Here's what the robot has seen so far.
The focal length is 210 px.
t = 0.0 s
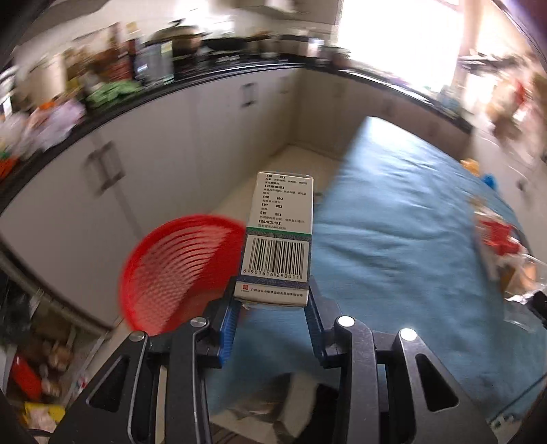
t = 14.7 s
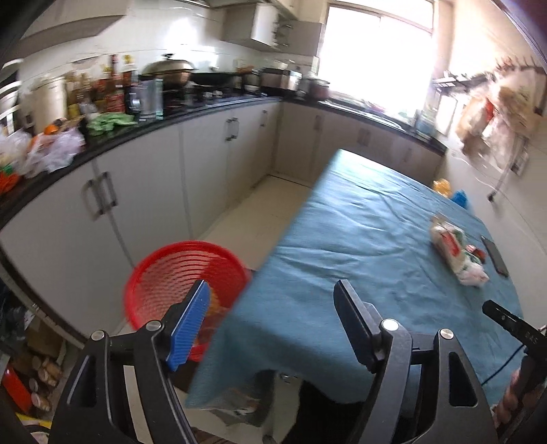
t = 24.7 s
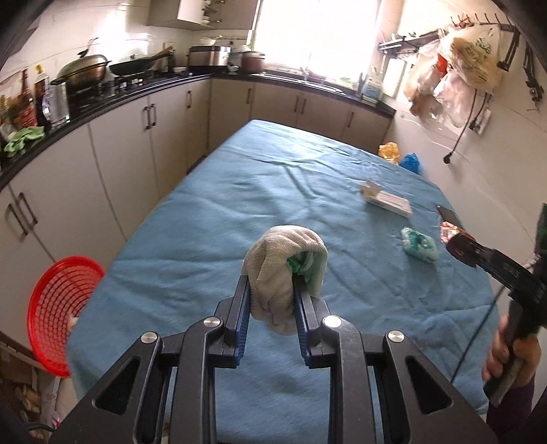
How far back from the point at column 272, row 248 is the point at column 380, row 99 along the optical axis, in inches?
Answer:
Estimated 54.4 inches.
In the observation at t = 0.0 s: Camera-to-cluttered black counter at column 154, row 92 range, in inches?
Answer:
Roughly 18.6 inches from the viewpoint.
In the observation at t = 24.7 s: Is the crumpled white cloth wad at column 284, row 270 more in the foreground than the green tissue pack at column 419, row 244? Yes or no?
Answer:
yes
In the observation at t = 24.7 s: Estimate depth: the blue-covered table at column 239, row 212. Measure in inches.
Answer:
Depth: 11.5 inches.
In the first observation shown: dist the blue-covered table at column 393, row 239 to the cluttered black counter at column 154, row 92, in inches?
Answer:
28.0 inches
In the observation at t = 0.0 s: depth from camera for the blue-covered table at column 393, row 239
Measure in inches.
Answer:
About 8.6 inches.
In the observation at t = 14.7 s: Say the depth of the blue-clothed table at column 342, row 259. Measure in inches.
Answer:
It's 11.5 inches away.
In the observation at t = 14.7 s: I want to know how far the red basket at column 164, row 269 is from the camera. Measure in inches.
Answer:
Its depth is about 14.0 inches.
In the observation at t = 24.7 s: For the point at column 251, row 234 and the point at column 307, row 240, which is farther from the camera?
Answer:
I think the point at column 251, row 234.
